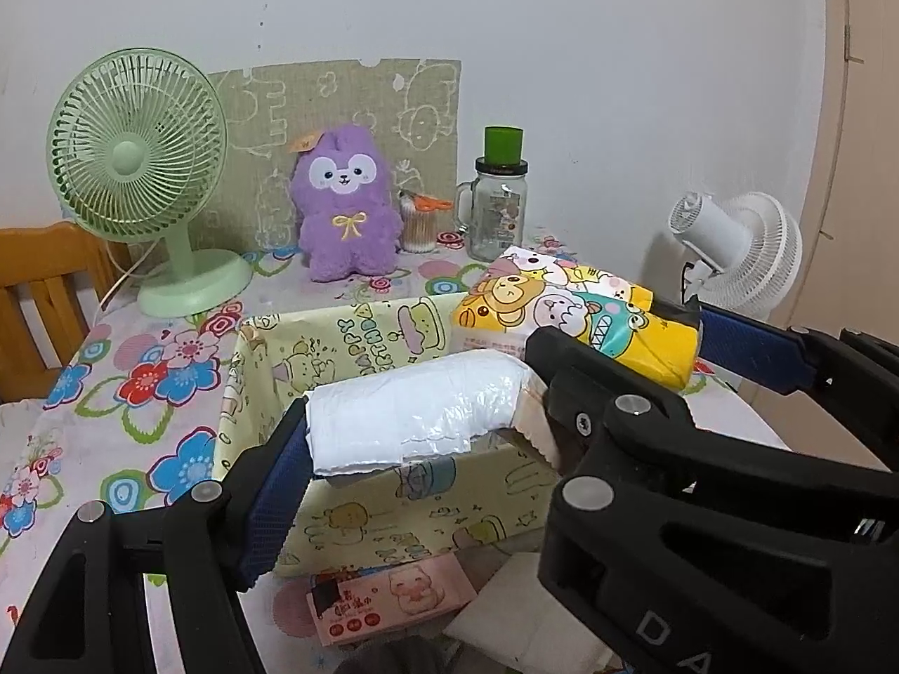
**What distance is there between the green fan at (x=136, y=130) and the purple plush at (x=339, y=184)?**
About 272 millimeters

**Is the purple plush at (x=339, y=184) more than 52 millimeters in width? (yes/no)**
Yes

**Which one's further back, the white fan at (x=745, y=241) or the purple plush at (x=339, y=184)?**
The white fan

